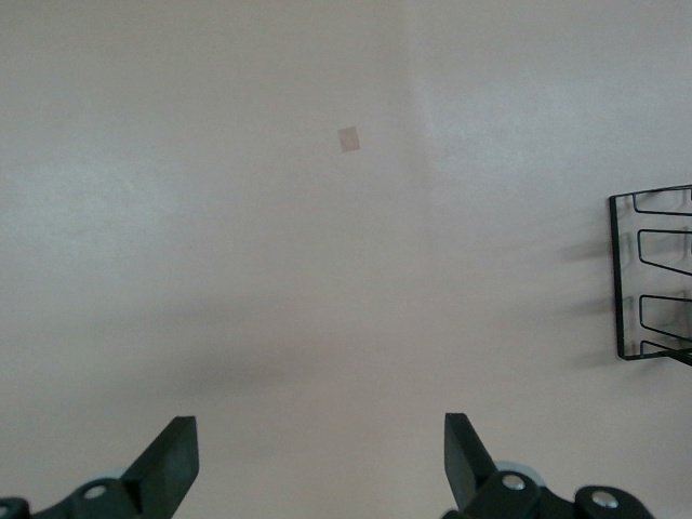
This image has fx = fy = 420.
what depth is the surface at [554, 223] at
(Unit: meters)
Around 0.558 meters.
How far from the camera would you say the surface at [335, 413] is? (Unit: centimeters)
Around 58.7 centimeters.
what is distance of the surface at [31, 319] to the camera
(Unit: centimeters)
Around 57.1 centimeters.
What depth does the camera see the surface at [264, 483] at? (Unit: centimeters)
Around 59.8 centimeters.
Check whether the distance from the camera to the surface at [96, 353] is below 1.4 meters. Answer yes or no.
Yes.
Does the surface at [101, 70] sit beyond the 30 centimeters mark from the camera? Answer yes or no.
Yes.
